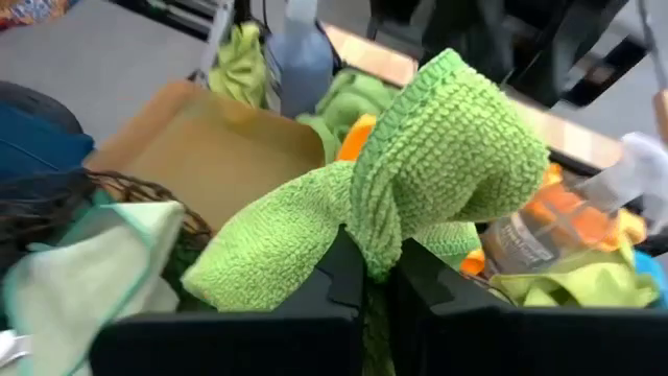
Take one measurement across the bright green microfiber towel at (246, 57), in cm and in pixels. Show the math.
Actual span: about 12.2 cm
Opposite edges: (231, 97), (258, 28)
Apparent span = sqrt((258 - 231)^2 + (97 - 28)^2) = 74 px
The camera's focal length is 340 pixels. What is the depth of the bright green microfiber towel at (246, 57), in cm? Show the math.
Depth = focal length * actual span / apparent span = 340 * 12.2 / 74 = 56.1 cm
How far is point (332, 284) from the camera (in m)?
0.07
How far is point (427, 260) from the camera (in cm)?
7.7
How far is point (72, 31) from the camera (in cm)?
178.4
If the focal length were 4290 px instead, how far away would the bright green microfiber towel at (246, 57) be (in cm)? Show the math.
Depth = focal length * actual span / apparent span = 4290 * 12.2 / 74 = 707.3 cm
